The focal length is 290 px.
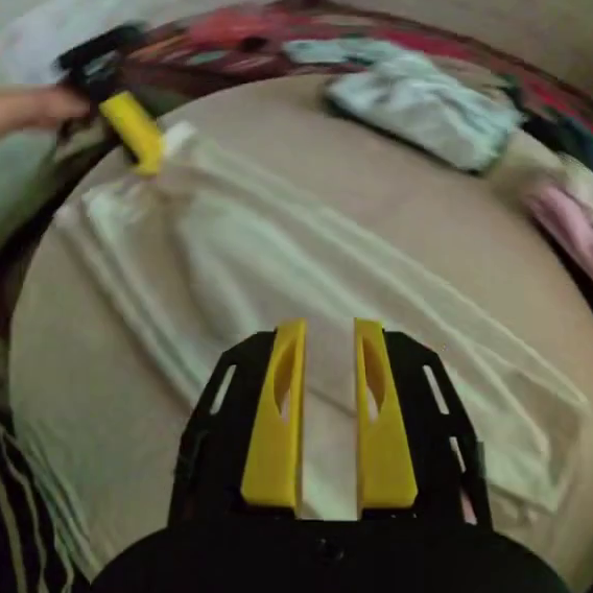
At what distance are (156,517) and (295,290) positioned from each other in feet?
0.792

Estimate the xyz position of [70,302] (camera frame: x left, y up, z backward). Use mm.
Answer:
(275, 0, -301)

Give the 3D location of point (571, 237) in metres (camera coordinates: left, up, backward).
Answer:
(-0.343, 0.086, -0.265)

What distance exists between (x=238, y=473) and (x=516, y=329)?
12.02 inches

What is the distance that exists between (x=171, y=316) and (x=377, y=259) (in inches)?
8.43

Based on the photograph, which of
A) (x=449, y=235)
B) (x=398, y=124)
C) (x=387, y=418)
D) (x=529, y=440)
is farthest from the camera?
(x=398, y=124)

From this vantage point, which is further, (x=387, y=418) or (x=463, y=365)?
(x=463, y=365)

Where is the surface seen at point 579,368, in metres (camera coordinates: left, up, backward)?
(-0.310, -0.070, -0.219)

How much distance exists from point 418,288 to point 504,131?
0.364 metres

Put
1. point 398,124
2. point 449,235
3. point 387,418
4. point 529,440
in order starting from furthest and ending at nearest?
point 398,124 > point 449,235 > point 529,440 > point 387,418

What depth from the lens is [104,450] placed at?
0.718 feet

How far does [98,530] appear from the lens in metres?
0.182

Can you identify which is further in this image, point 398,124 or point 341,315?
point 398,124

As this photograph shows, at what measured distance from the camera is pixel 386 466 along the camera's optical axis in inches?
2.33

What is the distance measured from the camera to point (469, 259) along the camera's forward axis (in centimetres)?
29.4

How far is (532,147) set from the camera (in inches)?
16.42

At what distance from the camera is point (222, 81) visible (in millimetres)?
798

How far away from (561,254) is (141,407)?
519 millimetres

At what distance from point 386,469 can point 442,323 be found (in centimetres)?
22.9

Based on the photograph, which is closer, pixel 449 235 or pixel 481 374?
pixel 481 374

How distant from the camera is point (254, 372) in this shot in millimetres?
91

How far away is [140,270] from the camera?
0.305m

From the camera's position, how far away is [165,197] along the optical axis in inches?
14.51
